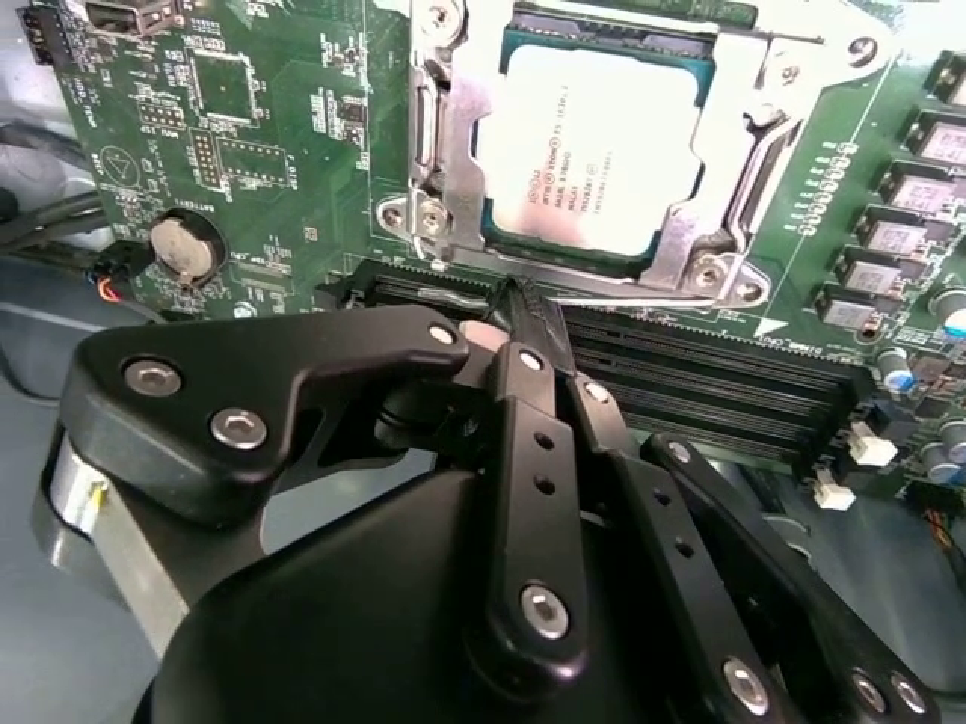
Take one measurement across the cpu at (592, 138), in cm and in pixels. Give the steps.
Actual size: about 4.3 cm
Edge pixels: (575, 246), (606, 54)
Size in the image = sqrt((606 - 575)^2 + (246 - 54)^2) = 194 px
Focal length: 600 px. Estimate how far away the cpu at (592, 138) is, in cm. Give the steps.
Distance = focal length * actual size / size in the image = 600 * 4.3 / 194 = 13.3 cm
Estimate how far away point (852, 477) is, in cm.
16.0
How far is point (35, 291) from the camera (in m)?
0.223
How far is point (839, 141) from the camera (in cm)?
12.5
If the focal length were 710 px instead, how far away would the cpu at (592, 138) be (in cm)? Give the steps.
Distance = focal length * actual size / size in the image = 710 * 4.3 / 194 = 15.7 cm
